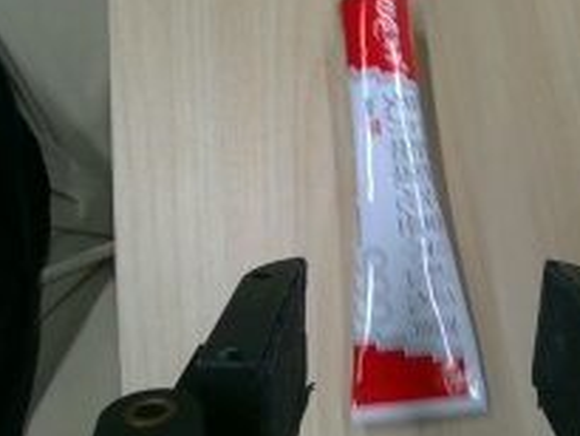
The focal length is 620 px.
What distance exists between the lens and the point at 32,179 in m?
0.296

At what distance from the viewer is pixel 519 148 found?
0.175 metres

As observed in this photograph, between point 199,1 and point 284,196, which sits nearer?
point 284,196

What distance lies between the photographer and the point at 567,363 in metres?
0.084

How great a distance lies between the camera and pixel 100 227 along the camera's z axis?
312 millimetres

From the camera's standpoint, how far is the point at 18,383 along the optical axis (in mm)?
261

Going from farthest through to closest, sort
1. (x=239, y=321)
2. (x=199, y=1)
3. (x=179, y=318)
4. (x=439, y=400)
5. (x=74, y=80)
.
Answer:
(x=74, y=80) → (x=199, y=1) → (x=179, y=318) → (x=439, y=400) → (x=239, y=321)

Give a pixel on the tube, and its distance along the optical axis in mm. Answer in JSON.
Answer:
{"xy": [406, 191], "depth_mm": 159}

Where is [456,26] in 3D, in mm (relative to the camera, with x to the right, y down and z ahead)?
(53, -60, 191)

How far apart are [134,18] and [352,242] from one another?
0.106 metres

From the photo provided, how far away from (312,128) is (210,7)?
0.057m

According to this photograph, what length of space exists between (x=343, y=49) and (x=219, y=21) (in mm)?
42

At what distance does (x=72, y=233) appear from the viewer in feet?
1.003

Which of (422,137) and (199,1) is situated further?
(199,1)

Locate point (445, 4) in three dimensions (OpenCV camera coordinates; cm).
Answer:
(5.0, -6.7, 19.5)

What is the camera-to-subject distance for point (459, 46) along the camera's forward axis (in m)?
0.189

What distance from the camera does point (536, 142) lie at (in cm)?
17.4

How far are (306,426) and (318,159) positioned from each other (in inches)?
3.01
